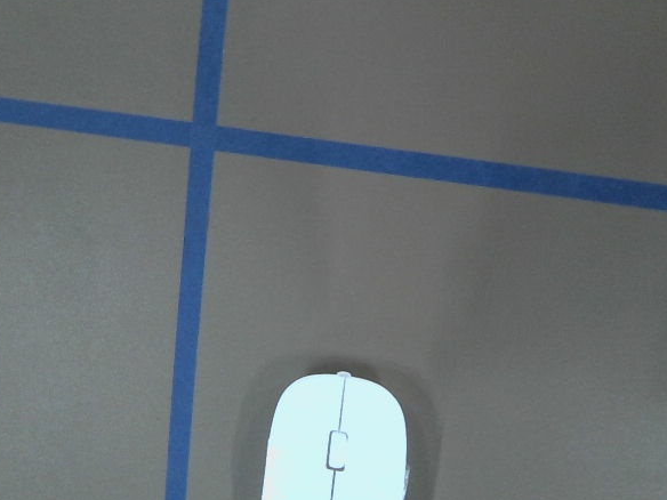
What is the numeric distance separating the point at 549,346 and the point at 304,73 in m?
0.15

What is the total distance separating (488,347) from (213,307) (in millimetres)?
119

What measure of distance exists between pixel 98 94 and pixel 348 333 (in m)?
0.14

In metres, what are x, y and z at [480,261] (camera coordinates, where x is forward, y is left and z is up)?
(0.217, -0.060, -0.005)

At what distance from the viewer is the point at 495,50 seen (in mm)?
204

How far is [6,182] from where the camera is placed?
0.23 m

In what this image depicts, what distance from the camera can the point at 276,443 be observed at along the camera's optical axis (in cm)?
21.4

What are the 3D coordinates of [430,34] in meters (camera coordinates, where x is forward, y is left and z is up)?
(0.205, -0.037, 0.082)

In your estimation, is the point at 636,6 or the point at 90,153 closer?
the point at 636,6

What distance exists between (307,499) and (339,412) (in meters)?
0.04

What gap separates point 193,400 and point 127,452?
4.2 centimetres

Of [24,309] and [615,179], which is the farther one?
[24,309]

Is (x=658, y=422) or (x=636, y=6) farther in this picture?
(x=658, y=422)

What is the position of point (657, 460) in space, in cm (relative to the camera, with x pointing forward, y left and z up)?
(22.6, -13.9, -9.1)

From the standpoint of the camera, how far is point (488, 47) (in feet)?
0.67

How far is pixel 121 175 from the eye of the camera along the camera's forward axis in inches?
8.73

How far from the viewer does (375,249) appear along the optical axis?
22.0 cm

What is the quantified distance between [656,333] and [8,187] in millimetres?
279

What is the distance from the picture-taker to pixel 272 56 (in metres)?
0.21

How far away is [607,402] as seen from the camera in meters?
0.22

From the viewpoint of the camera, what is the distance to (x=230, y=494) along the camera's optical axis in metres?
0.24
